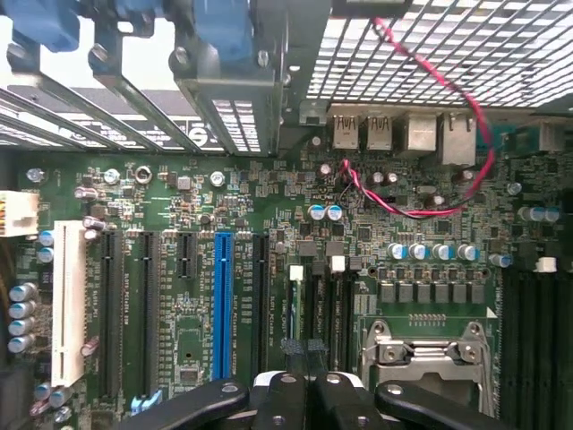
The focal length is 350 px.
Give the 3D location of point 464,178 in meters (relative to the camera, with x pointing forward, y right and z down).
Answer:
(0.191, 0.097, -0.022)

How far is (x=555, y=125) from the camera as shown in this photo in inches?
7.09

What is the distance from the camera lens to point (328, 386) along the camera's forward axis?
96 mm

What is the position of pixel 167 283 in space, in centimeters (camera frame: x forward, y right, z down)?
(19.7, -6.6, 3.6)

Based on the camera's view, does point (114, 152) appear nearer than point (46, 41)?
No

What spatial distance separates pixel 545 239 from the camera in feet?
0.670

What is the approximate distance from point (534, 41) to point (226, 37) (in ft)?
0.302

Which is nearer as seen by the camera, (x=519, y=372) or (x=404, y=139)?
(x=404, y=139)

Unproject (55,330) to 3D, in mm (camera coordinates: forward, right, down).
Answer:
(179, -119, 57)

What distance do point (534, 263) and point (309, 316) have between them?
4.87 inches

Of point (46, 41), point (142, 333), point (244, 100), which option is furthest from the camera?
point (142, 333)

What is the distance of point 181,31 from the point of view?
8.7 centimetres

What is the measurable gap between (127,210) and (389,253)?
14.8 cm

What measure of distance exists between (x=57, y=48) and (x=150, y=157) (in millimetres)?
114

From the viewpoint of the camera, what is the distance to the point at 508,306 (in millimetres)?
202

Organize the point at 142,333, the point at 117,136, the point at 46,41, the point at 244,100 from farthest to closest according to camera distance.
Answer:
1. the point at 142,333
2. the point at 117,136
3. the point at 244,100
4. the point at 46,41

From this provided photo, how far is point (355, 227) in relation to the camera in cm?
20.0

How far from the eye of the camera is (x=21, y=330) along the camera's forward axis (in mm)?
185

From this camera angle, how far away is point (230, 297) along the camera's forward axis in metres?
0.190

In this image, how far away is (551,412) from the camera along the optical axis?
20.2 centimetres

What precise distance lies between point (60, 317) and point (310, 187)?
0.488 ft

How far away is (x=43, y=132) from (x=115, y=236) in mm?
60
